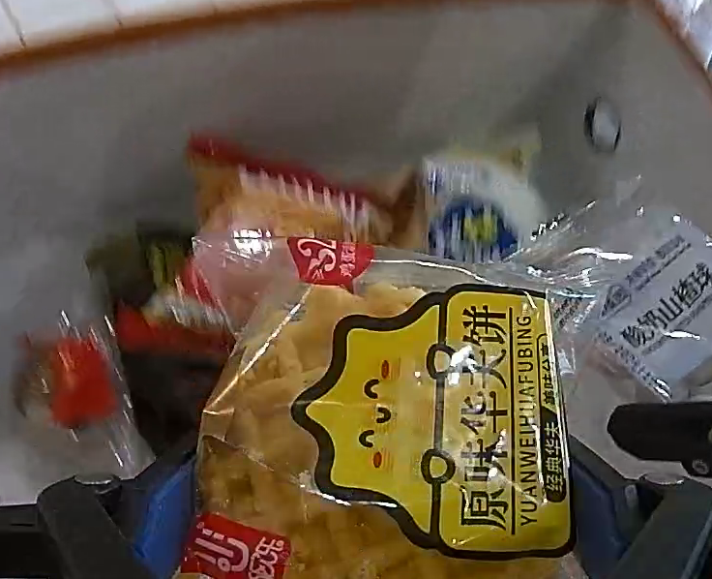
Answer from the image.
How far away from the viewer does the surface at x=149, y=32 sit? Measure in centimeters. 19.7cm.
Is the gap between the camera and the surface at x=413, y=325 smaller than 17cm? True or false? True
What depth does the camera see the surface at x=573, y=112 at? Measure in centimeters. 32.7cm, roughly.
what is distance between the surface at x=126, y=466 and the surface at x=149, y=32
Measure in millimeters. That's roughly 134mm.
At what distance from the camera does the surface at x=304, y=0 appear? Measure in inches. 8.3in, roughly.
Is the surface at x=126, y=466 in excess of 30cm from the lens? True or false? False
